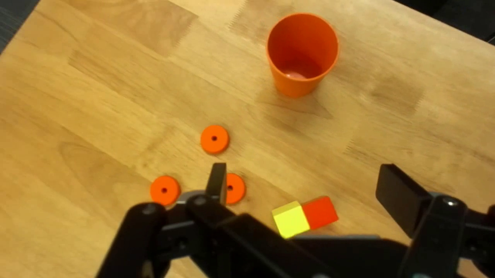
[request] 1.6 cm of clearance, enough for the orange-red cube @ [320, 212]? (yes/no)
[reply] no
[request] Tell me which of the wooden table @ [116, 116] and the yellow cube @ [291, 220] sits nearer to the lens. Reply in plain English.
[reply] Depth-wise, of the wooden table @ [116, 116] and the yellow cube @ [291, 220], the nearer is the yellow cube.
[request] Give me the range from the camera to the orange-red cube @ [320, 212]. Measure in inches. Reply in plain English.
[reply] Looking through the camera, the orange-red cube @ [320, 212] is about 12.5 in away.
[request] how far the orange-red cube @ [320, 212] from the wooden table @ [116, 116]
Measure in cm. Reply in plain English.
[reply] As the crow flies, the orange-red cube @ [320, 212] to the wooden table @ [116, 116] is 29.1 cm.
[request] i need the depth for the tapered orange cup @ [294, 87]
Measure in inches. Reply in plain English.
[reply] The tapered orange cup @ [294, 87] is at a depth of 12.5 in.
